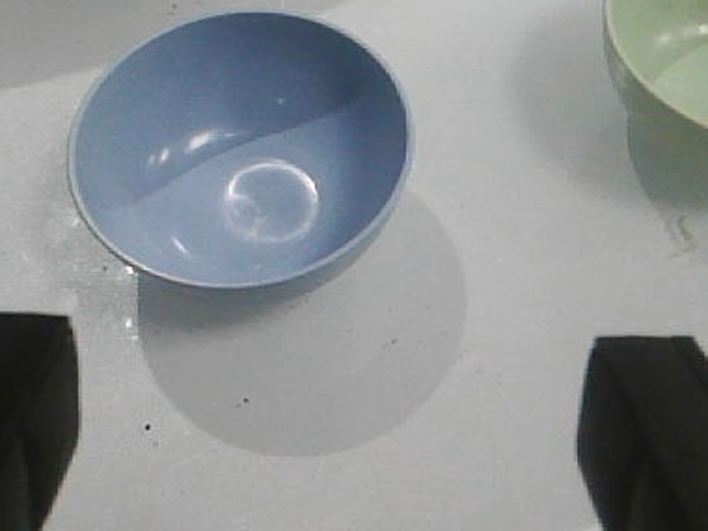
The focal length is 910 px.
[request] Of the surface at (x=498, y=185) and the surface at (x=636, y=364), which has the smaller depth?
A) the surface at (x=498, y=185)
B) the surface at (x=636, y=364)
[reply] B)
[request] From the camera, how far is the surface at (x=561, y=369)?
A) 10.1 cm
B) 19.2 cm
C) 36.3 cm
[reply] C)
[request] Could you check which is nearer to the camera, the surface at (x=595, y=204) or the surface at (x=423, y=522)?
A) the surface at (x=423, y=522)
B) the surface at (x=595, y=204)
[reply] A)
